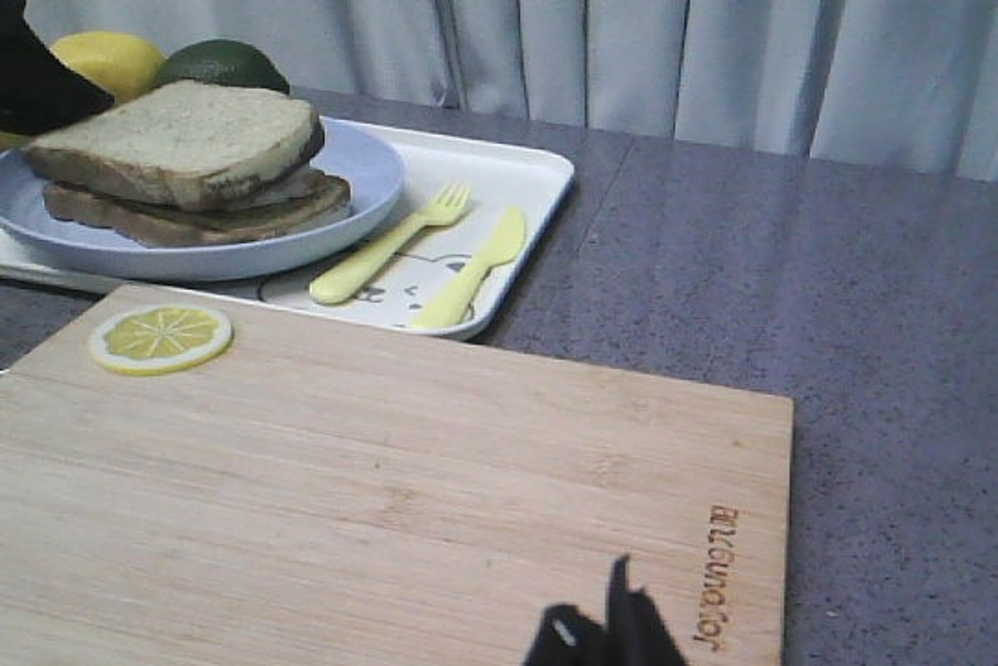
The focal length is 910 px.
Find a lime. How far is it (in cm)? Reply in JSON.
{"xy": [227, 63], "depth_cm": 60.8}
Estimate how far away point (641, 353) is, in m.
0.46
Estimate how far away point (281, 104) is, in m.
0.52
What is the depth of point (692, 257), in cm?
56.0
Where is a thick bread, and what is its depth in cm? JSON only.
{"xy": [190, 146], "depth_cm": 48.1}
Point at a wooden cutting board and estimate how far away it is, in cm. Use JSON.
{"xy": [285, 554], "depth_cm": 31.1}
